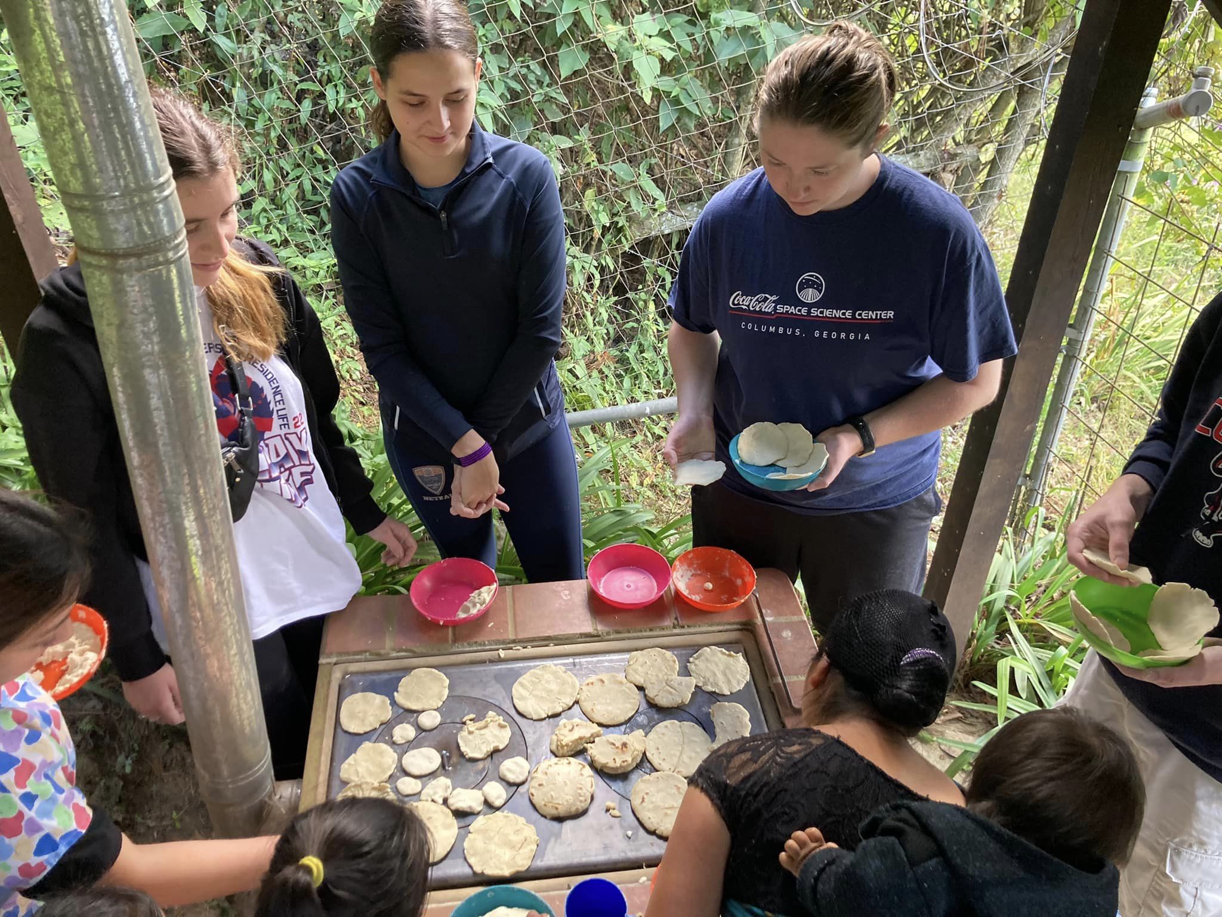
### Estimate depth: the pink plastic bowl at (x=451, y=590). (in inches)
About 78.1 in from the camera.

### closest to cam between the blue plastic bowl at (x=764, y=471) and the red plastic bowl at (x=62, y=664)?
the red plastic bowl

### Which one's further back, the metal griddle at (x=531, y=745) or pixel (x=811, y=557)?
I'd go with pixel (x=811, y=557).

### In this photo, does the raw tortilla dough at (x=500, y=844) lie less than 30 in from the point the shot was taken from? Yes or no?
no

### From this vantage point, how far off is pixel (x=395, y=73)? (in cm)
Close to 168.0 cm.

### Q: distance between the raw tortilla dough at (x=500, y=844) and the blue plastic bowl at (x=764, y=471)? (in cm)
Close to 74.2 cm.

